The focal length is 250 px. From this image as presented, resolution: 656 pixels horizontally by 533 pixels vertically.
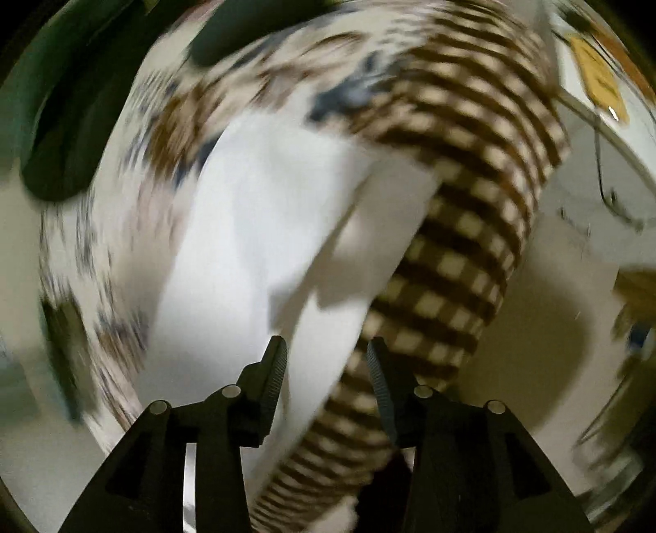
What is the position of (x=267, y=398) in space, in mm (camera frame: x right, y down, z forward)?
(-21, 44, 80)

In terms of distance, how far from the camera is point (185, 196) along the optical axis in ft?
0.74

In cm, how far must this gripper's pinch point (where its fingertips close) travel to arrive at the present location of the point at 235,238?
12.7

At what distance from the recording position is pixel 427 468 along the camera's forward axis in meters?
0.04

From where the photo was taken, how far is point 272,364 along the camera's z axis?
0.09 meters

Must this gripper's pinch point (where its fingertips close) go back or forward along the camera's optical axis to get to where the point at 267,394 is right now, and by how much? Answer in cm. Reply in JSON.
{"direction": "back", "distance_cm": 4.9}

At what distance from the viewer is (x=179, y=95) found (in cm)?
22.6

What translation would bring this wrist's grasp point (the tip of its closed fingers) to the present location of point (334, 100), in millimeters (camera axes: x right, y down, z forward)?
(4, -177, 39)

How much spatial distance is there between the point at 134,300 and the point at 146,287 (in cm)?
4.6

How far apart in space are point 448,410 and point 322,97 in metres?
0.22

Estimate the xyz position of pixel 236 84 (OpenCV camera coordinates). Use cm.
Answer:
(-9.7, -20.2, 19.8)

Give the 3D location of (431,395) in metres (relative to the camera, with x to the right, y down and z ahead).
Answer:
(0.034, 0.040, 0.072)

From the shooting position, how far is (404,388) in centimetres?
7.9

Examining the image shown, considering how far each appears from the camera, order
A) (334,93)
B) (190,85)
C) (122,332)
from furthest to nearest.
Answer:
(122,332), (190,85), (334,93)

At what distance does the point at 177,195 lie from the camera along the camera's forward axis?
0.23 meters

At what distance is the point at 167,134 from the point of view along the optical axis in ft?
0.77

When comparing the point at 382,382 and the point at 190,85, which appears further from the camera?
the point at 190,85

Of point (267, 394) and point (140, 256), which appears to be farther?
point (140, 256)

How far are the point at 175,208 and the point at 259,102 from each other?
141 millimetres

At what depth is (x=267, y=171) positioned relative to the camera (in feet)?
0.62

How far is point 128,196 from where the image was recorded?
266 mm

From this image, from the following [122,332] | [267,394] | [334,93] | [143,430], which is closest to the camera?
[143,430]

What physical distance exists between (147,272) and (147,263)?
12 millimetres

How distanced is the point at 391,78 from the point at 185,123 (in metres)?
0.23

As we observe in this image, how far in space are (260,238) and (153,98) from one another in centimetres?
33.8

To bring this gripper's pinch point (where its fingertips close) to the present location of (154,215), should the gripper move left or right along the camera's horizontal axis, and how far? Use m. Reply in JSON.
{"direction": "left", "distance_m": 0.209}

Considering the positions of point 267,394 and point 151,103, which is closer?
point 267,394
